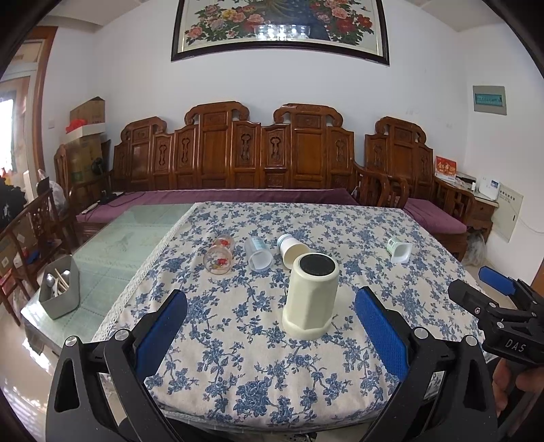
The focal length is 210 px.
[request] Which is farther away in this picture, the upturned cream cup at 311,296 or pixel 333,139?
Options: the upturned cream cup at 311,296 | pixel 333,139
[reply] pixel 333,139
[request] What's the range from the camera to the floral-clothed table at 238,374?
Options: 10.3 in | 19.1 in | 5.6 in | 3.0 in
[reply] 10.3 in
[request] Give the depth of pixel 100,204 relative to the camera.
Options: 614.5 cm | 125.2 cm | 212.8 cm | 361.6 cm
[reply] 125.2 cm
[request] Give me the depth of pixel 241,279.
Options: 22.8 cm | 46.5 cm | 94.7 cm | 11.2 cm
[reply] 46.5 cm
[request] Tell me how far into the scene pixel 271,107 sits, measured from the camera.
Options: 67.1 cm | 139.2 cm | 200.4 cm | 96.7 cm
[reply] 139.2 cm
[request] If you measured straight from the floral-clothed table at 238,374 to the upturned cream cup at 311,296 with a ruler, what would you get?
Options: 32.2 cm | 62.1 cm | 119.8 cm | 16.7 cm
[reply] 16.7 cm
